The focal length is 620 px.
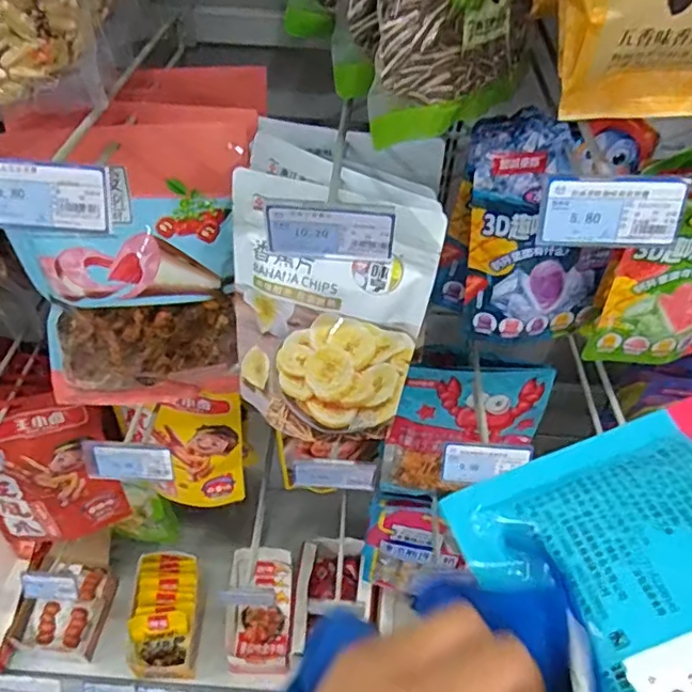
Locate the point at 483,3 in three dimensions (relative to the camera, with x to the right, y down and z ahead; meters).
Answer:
(0.083, -0.206, 0.376)

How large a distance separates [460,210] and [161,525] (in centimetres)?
98.4

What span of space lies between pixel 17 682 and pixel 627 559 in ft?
4.218

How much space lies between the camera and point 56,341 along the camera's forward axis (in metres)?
0.600

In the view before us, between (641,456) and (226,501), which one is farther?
(226,501)

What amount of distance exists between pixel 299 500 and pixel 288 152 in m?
0.995

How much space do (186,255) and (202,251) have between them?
15mm

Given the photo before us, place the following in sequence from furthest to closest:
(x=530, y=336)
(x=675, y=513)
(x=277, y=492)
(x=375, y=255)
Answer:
1. (x=277, y=492)
2. (x=530, y=336)
3. (x=375, y=255)
4. (x=675, y=513)

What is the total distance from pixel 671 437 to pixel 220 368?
1.495 feet

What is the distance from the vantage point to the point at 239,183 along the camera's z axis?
18.24 inches

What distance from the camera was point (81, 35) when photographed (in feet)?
1.308

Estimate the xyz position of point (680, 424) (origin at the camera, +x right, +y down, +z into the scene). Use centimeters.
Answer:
(16.4, 3.8, 30.5)

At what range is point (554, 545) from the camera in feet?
0.913

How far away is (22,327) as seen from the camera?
2.397 feet

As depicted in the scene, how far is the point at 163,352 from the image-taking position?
60.4cm

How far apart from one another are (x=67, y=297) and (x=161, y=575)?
75.1 centimetres

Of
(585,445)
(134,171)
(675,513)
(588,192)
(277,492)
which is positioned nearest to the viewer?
(675,513)

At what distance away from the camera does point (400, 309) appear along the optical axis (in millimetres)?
486

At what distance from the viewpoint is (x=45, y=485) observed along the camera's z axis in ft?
2.544

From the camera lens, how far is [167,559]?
1.151m

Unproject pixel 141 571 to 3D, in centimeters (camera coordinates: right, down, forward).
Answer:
(-37.3, 41.2, 113.8)

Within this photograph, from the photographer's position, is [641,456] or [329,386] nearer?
[641,456]

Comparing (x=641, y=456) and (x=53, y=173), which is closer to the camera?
(x=641, y=456)
